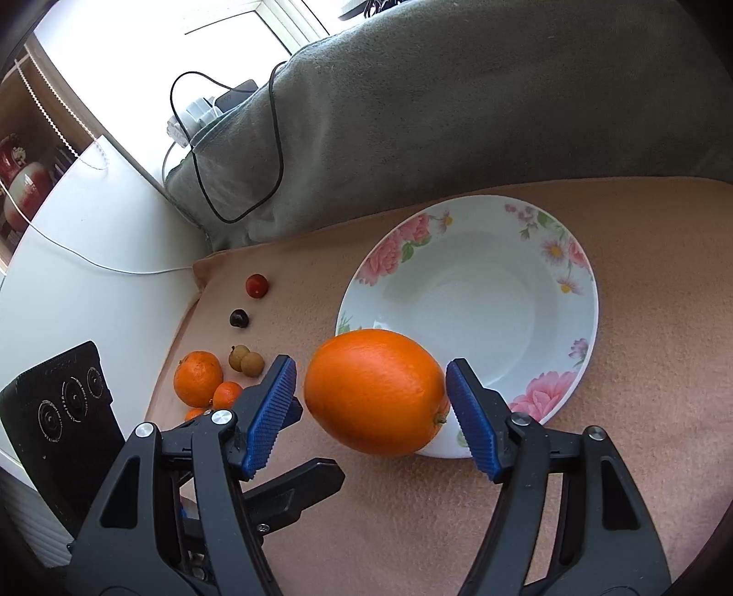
depth from camera for point (319, 108)
[A] 11.9 cm
[B] 19.8 cm
[C] 54.7 cm
[D] 32.9 cm
[B]
What's the depth to the white floral bowl @ (541, 239)?
[A] 16.6 cm
[B] 33.2 cm
[C] 66.3 cm
[A]
How far into the scene is the large orange @ (376, 390), counting from the camera?
[A] 10.6 cm
[B] 15.5 cm
[C] 22.6 cm
[D] 32.8 cm
[A]
